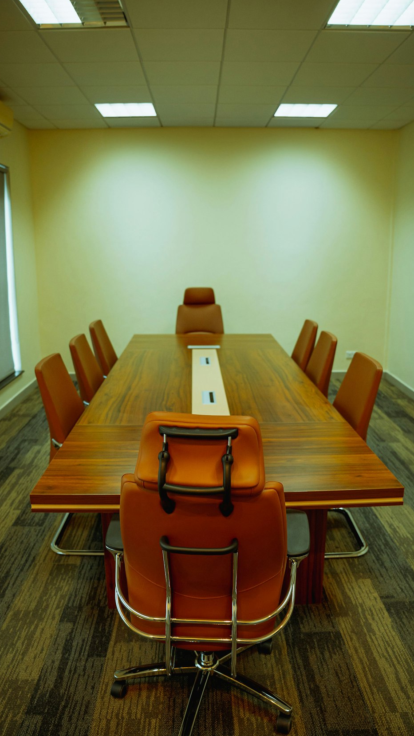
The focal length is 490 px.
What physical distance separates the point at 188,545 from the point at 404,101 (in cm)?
463

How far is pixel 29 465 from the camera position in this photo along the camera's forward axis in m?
3.71

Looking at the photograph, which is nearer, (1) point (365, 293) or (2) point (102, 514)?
(2) point (102, 514)

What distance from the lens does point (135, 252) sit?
5788 mm

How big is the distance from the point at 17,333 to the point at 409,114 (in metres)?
4.57

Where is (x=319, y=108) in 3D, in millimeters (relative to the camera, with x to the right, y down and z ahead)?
(1098, -2535, 4805)

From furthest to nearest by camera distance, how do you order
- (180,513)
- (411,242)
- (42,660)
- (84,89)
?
(411,242) → (84,89) → (42,660) → (180,513)

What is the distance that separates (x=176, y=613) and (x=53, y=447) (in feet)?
4.95

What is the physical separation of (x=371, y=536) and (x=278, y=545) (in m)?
1.71

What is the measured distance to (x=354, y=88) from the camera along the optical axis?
13.5ft

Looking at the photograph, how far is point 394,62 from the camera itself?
3497 mm

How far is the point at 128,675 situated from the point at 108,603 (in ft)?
1.54

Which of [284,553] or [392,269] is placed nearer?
[284,553]

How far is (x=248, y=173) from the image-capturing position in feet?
18.5

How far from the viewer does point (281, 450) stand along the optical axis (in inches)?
80.3

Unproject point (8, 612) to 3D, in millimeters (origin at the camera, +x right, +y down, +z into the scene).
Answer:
(-897, 1103, 2240)

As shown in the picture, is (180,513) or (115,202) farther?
(115,202)

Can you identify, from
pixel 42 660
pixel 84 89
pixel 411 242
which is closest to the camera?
pixel 42 660

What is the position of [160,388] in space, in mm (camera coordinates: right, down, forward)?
(-274, 123, 2931)

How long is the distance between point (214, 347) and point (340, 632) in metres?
2.48

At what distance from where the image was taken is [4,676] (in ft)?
6.24

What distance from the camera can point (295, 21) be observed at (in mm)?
2867

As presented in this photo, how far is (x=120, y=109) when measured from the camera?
477 cm
